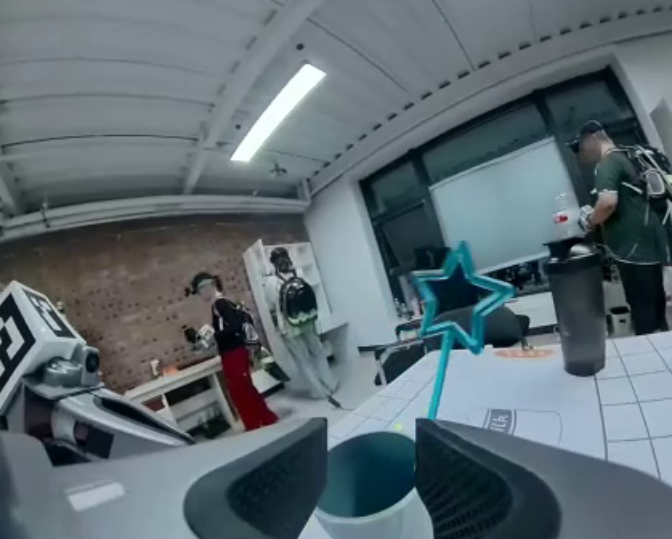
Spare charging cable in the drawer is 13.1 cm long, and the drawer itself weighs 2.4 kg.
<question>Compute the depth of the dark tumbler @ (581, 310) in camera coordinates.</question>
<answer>Approx. 0.24 m</answer>
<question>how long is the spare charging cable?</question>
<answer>13.1 cm</answer>
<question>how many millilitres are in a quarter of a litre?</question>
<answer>A quarter of a litre is 250 millilitres.</answer>
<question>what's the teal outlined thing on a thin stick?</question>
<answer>a star-shaped wand</answer>
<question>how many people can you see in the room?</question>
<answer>three people</answer>
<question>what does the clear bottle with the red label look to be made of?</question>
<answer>It looks like clear plastic.</answer>
